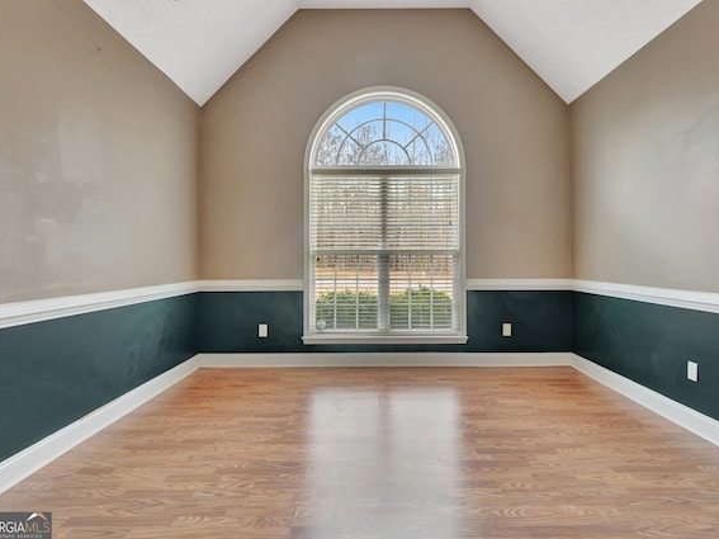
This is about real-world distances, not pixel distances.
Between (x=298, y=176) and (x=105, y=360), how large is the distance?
7.20ft

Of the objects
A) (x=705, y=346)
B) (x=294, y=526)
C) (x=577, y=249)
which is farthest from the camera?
(x=577, y=249)

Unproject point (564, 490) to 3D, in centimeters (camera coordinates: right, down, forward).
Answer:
(93, 99, 184)

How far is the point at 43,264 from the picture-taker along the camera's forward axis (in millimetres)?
2187

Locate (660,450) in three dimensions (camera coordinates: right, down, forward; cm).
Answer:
(163, 98, 218)

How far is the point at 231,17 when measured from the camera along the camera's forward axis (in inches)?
132

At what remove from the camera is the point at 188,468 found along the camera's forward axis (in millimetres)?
2102

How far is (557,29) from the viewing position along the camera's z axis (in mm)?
3265

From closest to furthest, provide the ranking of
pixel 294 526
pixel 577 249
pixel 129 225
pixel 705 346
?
pixel 294 526, pixel 705 346, pixel 129 225, pixel 577 249

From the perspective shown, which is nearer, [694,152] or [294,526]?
[294,526]

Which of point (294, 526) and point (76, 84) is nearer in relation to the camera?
point (294, 526)

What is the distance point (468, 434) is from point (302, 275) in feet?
7.10

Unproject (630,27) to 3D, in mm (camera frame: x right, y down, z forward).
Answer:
(1893, -1688, 2823)

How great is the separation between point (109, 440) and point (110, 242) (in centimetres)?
120

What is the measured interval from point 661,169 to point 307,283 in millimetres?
2944

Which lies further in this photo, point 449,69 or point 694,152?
point 449,69

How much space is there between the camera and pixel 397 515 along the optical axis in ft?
5.54

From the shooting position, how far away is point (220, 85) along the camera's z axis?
156 inches

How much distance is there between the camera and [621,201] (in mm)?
3147

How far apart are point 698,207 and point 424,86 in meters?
2.49

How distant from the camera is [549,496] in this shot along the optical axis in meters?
1.79

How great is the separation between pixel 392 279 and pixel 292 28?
8.38ft

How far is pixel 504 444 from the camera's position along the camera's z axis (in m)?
2.30
